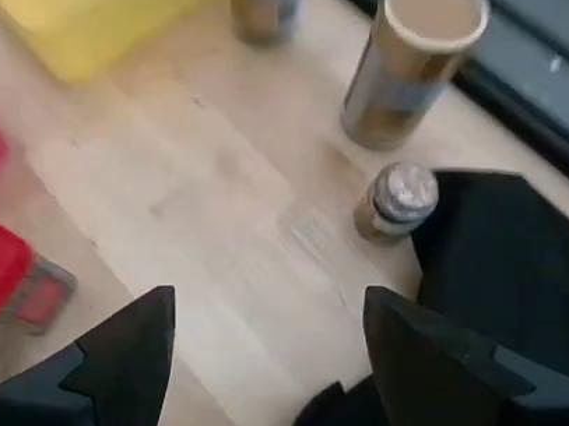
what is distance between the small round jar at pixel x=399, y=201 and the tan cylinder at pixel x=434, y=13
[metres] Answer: roughly 0.108 m
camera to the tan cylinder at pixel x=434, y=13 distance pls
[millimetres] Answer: Estimated at 253 mm.
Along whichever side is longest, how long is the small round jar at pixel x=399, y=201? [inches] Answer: I'd say 2.6 in.
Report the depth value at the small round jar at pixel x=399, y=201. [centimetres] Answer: Roughly 27.2 cm from the viewpoint.
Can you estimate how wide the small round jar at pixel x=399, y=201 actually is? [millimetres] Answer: It measures about 39 mm.
